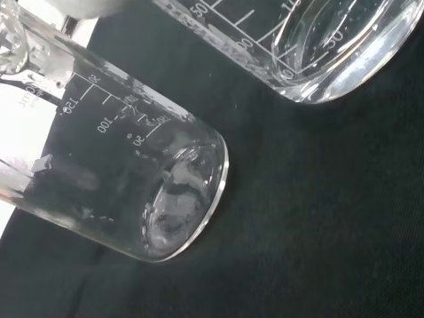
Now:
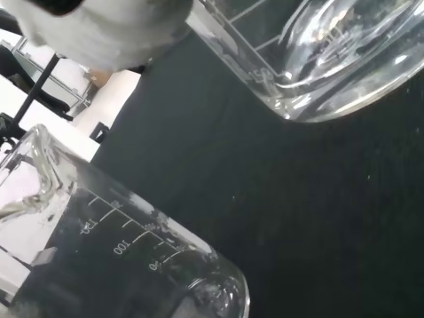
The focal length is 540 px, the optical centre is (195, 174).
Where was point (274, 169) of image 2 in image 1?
hidden
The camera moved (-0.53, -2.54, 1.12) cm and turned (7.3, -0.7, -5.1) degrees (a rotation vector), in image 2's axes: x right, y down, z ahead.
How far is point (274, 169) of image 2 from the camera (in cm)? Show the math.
In image 1: hidden, so can't triangulate
Estimated depth ≈ 24.7 cm
